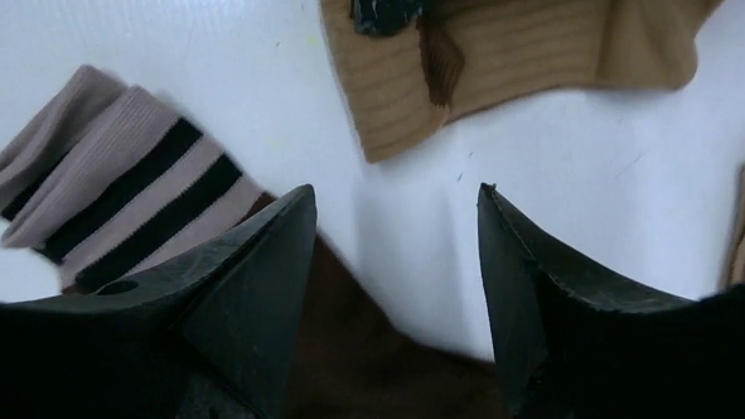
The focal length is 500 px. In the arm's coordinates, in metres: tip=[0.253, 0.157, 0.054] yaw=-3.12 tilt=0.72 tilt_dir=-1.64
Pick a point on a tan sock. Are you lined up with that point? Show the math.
Tan sock: pixel (601, 1)
Going straight down, the gripper lands at: (390, 166)
Error right in the picture ~ 0.079 m
Error up in the picture ~ 0.062 m
Picture right, in the arm's axes = (cos(yaw), sin(yaw)) = (cos(-3.12), sin(-3.12)) = (-1.000, -0.022)
Picture up, in the arm's axes = (-sin(yaw), cos(yaw)) = (0.022, -1.000)
Move = error right * picture right + error up * picture up = 0.079 * (-1.000, -0.022) + 0.062 * (0.022, -1.000) = (-0.078, -0.064) m
Target = tip + move = (0.253, 0.157) + (-0.078, -0.064) = (0.175, 0.093) m
Distance to move = sqrt((-0.078)**2 + (-0.064)**2) = 0.101 m
Lined up (within 0.02 m)? 0.101 >= 0.02, so no
